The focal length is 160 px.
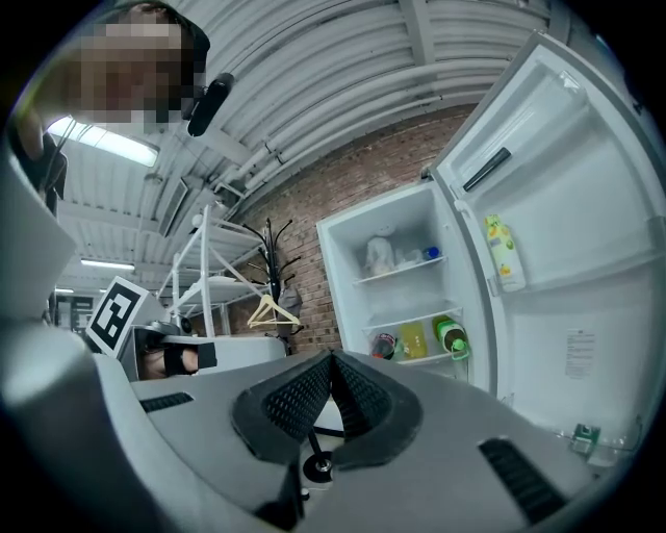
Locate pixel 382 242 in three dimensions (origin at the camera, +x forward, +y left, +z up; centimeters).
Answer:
(72.5, -23.5, 12.7)

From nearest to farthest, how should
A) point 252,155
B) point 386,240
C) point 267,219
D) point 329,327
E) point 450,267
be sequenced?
point 450,267
point 386,240
point 267,219
point 329,327
point 252,155

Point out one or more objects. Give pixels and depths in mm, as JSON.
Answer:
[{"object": "shelf", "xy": [421, 357], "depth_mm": 554}]

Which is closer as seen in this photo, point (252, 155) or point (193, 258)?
point (193, 258)

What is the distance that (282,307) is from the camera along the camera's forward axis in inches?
30.65

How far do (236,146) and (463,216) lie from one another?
6.299ft

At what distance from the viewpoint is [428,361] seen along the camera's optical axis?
0.527 meters

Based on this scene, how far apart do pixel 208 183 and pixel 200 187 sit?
160 millimetres

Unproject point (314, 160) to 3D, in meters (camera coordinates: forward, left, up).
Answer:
(1.395, 0.182, 1.083)

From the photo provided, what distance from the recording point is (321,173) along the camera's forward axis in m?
1.336

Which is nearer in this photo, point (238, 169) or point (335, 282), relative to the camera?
point (335, 282)

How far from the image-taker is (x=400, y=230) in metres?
0.737

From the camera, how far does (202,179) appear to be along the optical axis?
55.03 inches

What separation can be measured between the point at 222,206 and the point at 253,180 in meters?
0.405

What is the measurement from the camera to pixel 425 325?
739 millimetres

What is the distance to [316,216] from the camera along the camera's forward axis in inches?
50.70

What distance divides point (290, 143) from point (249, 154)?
1.800ft

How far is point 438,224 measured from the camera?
1.718 ft
